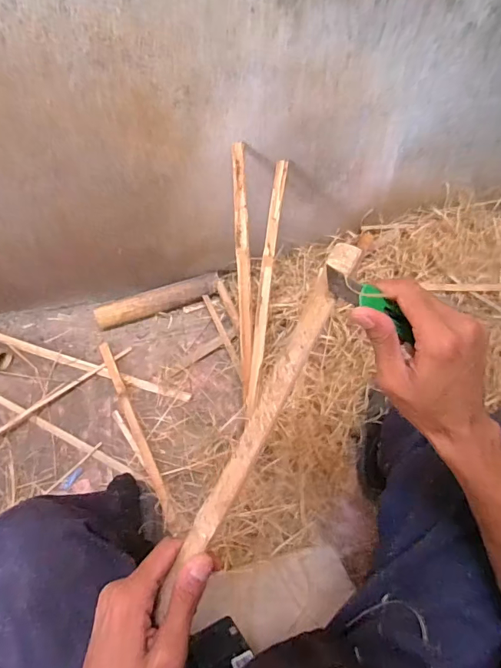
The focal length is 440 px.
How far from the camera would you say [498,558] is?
38.6 centimetres

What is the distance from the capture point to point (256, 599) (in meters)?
0.744

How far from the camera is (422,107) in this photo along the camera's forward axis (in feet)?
2.961

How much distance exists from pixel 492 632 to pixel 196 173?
89.0cm

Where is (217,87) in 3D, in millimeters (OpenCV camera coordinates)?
(-58, -439, 786)

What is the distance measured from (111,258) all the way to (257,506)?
26.90 inches

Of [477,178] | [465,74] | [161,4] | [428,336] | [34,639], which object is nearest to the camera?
[428,336]

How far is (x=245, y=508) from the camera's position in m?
0.869

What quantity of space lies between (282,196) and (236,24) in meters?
0.330

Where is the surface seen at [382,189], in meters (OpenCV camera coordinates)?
(0.320, -0.352, 1.073)

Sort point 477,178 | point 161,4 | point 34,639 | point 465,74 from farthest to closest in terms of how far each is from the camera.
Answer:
1. point 477,178
2. point 465,74
3. point 161,4
4. point 34,639

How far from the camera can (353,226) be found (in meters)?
1.151

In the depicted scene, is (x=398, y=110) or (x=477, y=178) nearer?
(x=398, y=110)

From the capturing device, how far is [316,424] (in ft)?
3.064

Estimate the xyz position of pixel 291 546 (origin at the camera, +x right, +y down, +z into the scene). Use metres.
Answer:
(0.078, 0.401, 0.832)

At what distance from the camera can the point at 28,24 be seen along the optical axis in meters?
0.646

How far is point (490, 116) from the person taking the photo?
0.956 m

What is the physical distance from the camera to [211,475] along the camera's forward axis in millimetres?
952

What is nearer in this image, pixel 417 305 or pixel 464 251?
pixel 417 305

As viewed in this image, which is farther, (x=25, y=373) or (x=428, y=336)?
(x=25, y=373)

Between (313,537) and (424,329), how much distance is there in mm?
653

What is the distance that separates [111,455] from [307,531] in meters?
0.482

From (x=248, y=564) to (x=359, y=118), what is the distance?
2.954 feet
